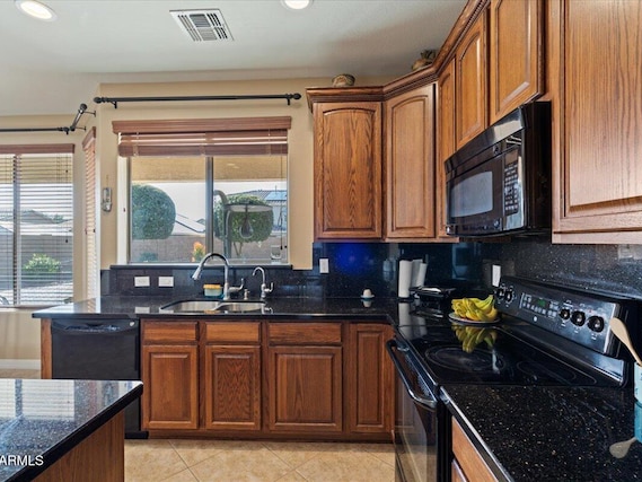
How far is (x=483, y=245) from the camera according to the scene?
7.62ft

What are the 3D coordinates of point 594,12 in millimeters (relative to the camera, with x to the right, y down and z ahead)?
(641, -535, 852)

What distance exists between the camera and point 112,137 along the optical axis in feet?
9.58

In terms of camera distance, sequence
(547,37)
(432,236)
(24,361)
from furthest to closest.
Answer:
(24,361), (432,236), (547,37)

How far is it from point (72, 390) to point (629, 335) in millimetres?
1527

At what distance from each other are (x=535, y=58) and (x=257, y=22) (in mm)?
1654

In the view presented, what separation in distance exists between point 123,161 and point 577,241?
3.11m

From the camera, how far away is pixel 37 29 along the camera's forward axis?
7.35 feet

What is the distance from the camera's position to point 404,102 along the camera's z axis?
234 cm

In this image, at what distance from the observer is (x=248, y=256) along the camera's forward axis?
2.96m

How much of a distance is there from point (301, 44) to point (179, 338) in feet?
6.69

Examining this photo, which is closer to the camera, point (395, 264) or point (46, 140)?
point (395, 264)

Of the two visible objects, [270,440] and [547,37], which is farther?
[270,440]

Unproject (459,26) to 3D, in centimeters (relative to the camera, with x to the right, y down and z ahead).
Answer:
(66, -102, 174)

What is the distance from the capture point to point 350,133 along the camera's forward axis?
2.48 meters

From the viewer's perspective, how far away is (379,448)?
88.2 inches

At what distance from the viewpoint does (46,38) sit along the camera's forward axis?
2.34 m

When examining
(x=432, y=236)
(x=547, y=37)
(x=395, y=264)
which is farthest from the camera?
(x=395, y=264)

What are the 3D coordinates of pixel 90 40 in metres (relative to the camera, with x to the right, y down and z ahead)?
(-1.48, -1.29, 2.35)

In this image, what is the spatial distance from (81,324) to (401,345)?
1.94 m

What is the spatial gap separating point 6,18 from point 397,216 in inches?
102

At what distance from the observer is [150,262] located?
2.98 meters
